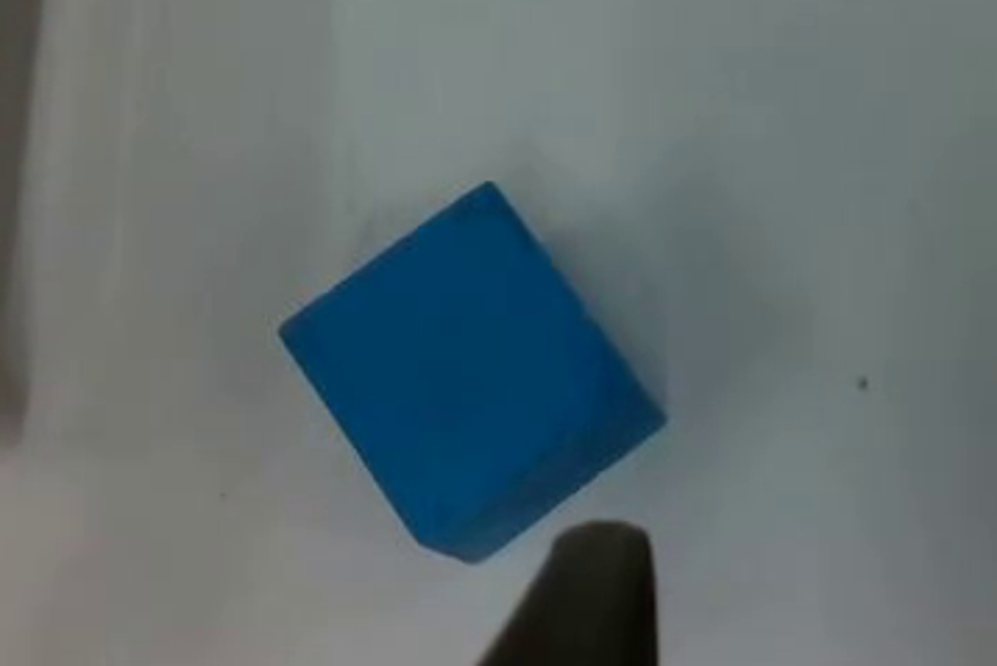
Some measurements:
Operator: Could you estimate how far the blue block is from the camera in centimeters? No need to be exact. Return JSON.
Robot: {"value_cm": 31}
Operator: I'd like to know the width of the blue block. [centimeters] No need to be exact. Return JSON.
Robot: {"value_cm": 5}
